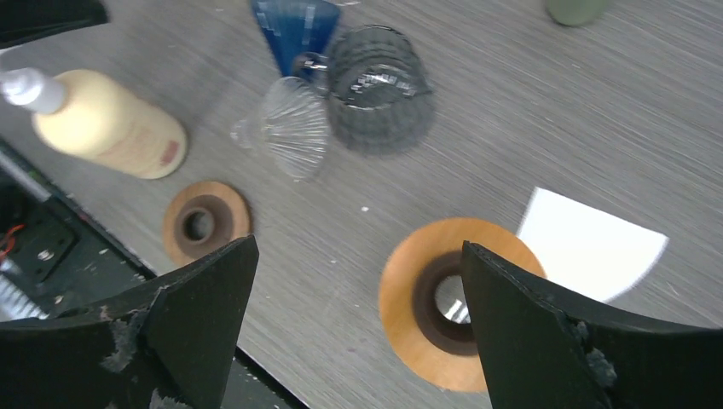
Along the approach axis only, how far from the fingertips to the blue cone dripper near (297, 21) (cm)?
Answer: 28.4
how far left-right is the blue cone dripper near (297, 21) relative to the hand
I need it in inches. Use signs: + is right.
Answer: -2.5
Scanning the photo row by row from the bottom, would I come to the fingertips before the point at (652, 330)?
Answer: no
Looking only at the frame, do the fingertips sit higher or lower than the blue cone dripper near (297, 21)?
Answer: lower
